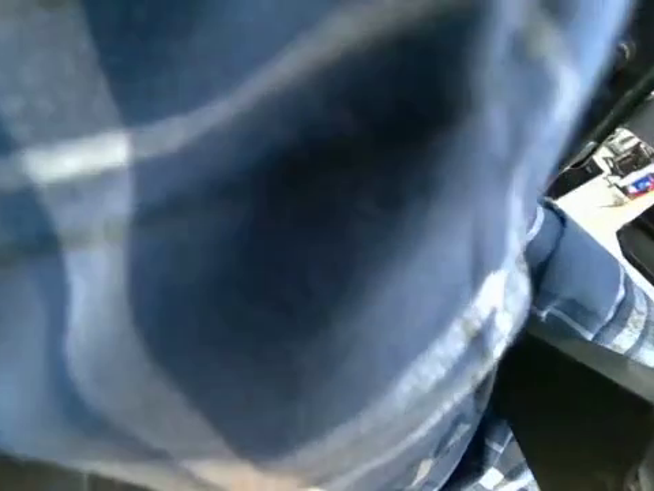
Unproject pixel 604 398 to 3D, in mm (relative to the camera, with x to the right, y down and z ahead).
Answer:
(46, 25, 75)

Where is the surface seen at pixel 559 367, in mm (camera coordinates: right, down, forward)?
(44, 23, 85)

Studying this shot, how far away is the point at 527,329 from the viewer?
93 millimetres

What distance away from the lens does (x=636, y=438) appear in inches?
2.70

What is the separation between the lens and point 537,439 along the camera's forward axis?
0.092 metres

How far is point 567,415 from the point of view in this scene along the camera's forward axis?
83 mm

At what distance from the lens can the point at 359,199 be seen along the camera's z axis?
61 mm

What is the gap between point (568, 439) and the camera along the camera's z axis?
83 mm

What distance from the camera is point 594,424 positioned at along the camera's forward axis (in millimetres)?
77

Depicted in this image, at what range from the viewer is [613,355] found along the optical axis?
0.255 feet

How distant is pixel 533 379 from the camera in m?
0.093

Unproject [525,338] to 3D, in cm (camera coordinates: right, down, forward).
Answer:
(4.1, 1.9, 9.3)
